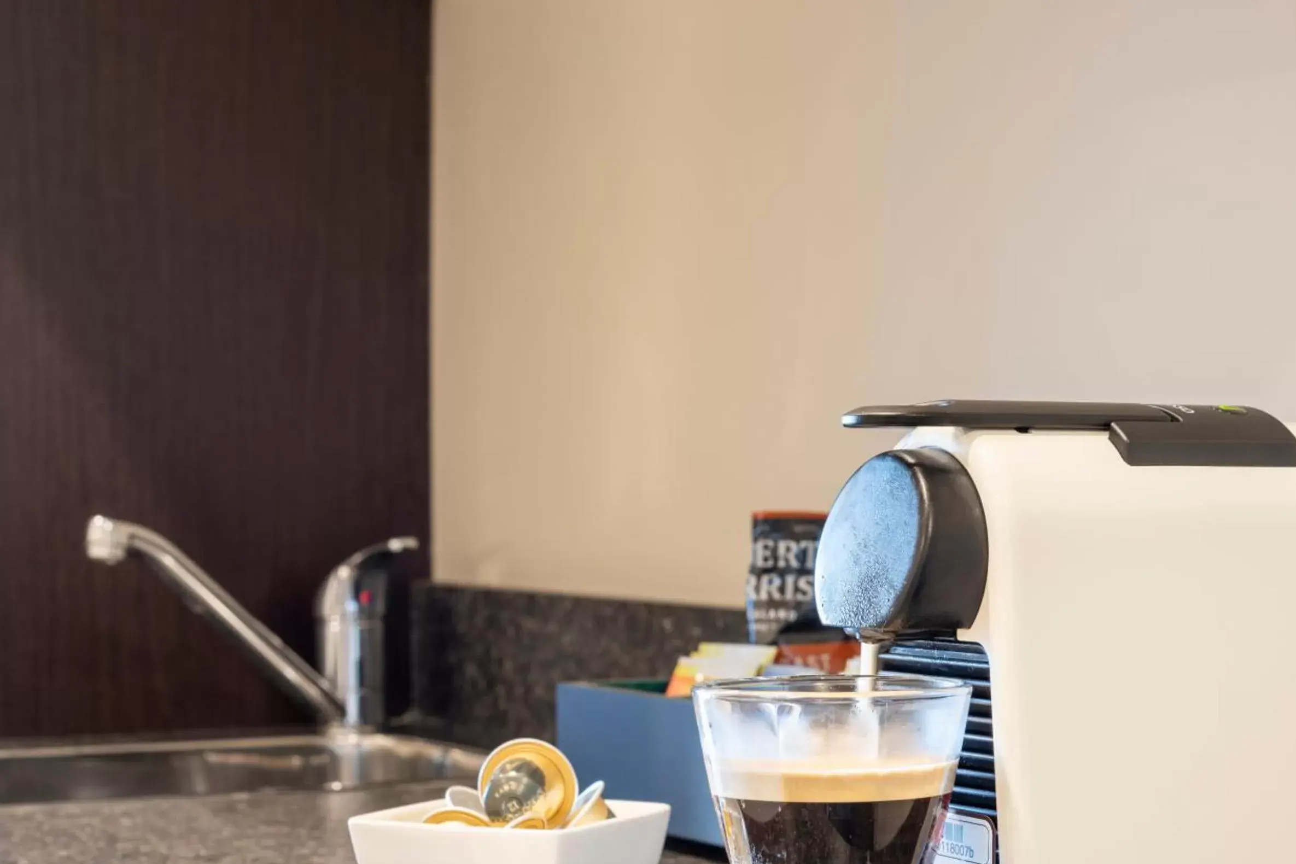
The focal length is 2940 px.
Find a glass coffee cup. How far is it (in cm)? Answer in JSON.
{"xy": [830, 804], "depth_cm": 87.0}
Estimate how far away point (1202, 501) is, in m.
0.932
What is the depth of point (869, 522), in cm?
92.0
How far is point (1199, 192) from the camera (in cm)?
132.0
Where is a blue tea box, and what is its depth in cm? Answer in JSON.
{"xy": [640, 748], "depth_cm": 135.6}
